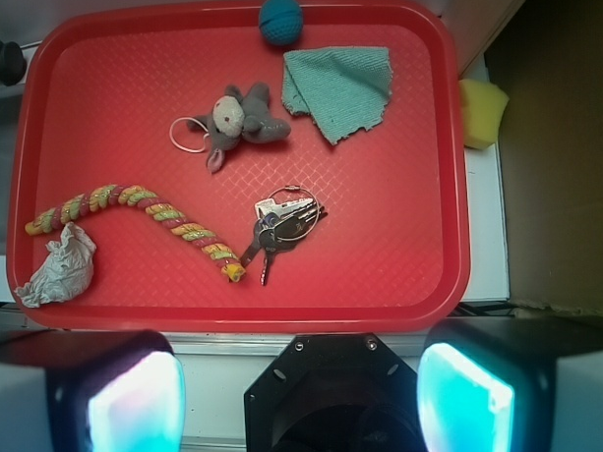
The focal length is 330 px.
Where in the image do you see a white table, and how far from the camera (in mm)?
[482, 230], 296 mm

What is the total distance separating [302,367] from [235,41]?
310 millimetres

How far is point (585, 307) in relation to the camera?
207 mm

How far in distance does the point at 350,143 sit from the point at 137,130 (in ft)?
0.67

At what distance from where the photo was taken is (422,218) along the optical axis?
0.29 metres

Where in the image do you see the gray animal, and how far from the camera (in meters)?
(242,116), 0.261 meters

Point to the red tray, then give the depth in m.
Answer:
(424, 191), 0.297 m

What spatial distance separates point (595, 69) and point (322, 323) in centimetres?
26.2

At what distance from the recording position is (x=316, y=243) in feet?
0.96

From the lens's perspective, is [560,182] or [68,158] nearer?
[560,182]

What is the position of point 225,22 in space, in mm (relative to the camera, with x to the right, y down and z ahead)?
(-74, -201, 311)

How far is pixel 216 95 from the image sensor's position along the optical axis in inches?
12.06

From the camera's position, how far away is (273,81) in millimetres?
308

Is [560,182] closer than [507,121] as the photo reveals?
Yes

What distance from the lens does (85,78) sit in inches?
12.14

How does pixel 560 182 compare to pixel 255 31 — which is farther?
pixel 255 31

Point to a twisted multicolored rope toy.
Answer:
(149, 203)

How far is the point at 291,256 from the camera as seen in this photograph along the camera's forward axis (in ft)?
0.95

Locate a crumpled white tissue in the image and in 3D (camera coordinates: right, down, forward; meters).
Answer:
(60, 273), at (-0.211, 0.042, 0.266)

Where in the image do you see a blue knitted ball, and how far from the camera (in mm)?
(281, 19), 285 mm

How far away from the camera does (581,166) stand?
0.21m

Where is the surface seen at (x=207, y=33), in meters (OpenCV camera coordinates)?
(-0.093, -0.191, 0.314)

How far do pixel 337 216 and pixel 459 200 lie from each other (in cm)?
10.7
